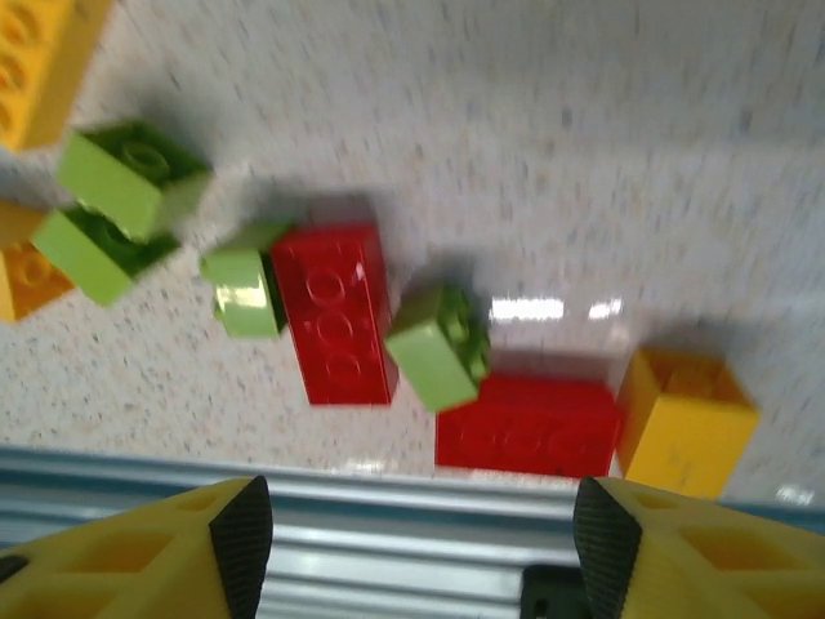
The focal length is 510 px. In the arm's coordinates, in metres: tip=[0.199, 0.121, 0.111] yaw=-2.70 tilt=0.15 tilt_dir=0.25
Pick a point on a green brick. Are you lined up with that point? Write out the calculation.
Green brick: pixel (438, 346)
Where the gripper would land: (454, 324)
Offset right in the picture ~ -0.005 m
Offset up in the picture ~ -0.005 m
Picture right, in the arm's axes = (cos(yaw), sin(yaw)) = (cos(-2.70), sin(-2.70)) = (-0.904, -0.427)
Picture up, in the arm's axes = (-sin(yaw), cos(yaw)) = (0.427, -0.904)
Move = offset right * picture right + offset up * picture up = -0.005 * (-0.904, -0.427) + (-0.005) * (0.427, -0.904) = (0.002, 0.007) m
Target = tip + move = (0.199, 0.121) + (0.002, 0.007) = (0.201, 0.128) m
Length of the move = sqrt(0.002**2 + 0.007**2) = 0.007 m
Lined up (within 0.02 m)? 0.007 < 0.02, so yes
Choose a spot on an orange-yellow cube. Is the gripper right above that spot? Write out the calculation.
Orange-yellow cube: pixel (683, 419)
Where the gripper would land: (454, 324)
Offset right in the picture ~ 0.074 m
Offset up in the picture ~ -0.027 m
Picture right, in the arm's axes = (cos(yaw), sin(yaw)) = (cos(-2.70), sin(-2.70)) = (-0.904, -0.427)
Picture up, in the arm's axes = (-sin(yaw), cos(yaw)) = (0.427, -0.904)
Move = offset right * picture right + offset up * picture up = 0.074 * (-0.904, -0.427) + (-0.027) * (0.427, -0.904) = (-0.078, -0.007) m
Target = tip + move = (0.199, 0.121) + (-0.078, -0.007) = (0.121, 0.114) m
Length of the move = sqrt((-0.078)**2 + (-0.007)**2) = 0.078 m
Lined up (within 0.02 m)? 0.078 >= 0.02, so no
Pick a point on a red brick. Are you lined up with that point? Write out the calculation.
Red brick: pixel (346, 310)
Where the gripper would land: (454, 324)
Offset right in the picture ~ -0.037 m
Offset up in the picture ~ 0.001 m
Picture right, in the arm's axes = (cos(yaw), sin(yaw)) = (cos(-2.70), sin(-2.70)) = (-0.904, -0.427)
Picture up, in the arm's axes = (-sin(yaw), cos(yaw)) = (0.427, -0.904)
Move = offset right * picture right + offset up * picture up = -0.037 * (-0.904, -0.427) + 0.001 * (0.427, -0.904) = (0.034, 0.015) m
Target = tip + move = (0.199, 0.121) + (0.034, 0.015) = (0.233, 0.136) m
Length of the move = sqrt(0.034**2 + 0.015**2) = 0.037 m
Lined up (within 0.02 m)? 0.037 >= 0.02, so no
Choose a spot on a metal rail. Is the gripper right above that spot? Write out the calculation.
Metal rail: pixel (387, 477)
Where the gripper would land: (454, 324)
Offset right in the picture ~ -0.033 m
Offset up in the picture ~ -0.097 m
Picture right, in the arm's axes = (cos(yaw), sin(yaw)) = (cos(-2.70), sin(-2.70)) = (-0.904, -0.427)
Picture up, in the arm's axes = (-sin(yaw), cos(yaw)) = (0.427, -0.904)
Move = offset right * picture right + offset up * picture up = -0.033 * (-0.904, -0.427) + (-0.097) * (0.427, -0.904) = (-0.012, 0.102) m
Target = tip + move = (0.199, 0.121) + (-0.012, 0.102) = (0.187, 0.223) m
Length of the move = sqrt((-0.012)**2 + 0.102**2) = 0.103 m
Lined up (within 0.02 m)? 0.103 >= 0.02, so no
